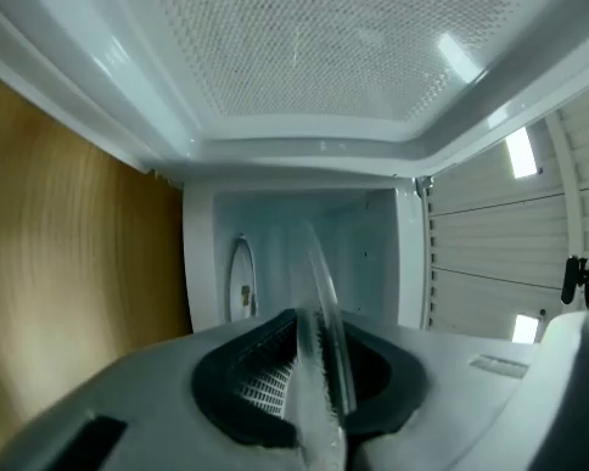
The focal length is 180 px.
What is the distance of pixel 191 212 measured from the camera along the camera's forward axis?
15.7cm

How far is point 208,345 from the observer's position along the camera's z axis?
0.07m

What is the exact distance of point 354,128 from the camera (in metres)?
0.10

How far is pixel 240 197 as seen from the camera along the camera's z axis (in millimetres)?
185

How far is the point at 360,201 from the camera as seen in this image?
227mm

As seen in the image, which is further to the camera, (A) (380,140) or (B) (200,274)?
(B) (200,274)

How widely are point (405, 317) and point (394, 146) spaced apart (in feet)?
0.53

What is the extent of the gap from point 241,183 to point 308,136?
0.249 ft

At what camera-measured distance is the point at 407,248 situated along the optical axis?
0.16 meters

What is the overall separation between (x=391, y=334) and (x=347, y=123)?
0.377ft

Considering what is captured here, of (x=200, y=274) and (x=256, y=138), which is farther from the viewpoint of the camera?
(x=200, y=274)

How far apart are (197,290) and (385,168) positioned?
0.19m

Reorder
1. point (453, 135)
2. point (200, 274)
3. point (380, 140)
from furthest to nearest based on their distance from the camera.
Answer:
point (200, 274)
point (380, 140)
point (453, 135)

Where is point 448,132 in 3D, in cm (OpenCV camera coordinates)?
(9.4, -6.1, 8.2)

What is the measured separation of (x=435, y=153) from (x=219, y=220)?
0.19m

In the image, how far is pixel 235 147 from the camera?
0.353ft

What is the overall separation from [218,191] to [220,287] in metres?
0.09

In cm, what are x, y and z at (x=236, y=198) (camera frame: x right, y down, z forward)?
(-6.1, -3.8, 18.6)

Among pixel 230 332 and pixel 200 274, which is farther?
pixel 200 274

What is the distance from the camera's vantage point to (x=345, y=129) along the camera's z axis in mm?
100

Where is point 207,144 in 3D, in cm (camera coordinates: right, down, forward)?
(-5.6, -5.8, 10.3)

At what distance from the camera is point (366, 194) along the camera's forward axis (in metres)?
0.19

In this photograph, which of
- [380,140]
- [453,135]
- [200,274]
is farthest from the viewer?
[200,274]
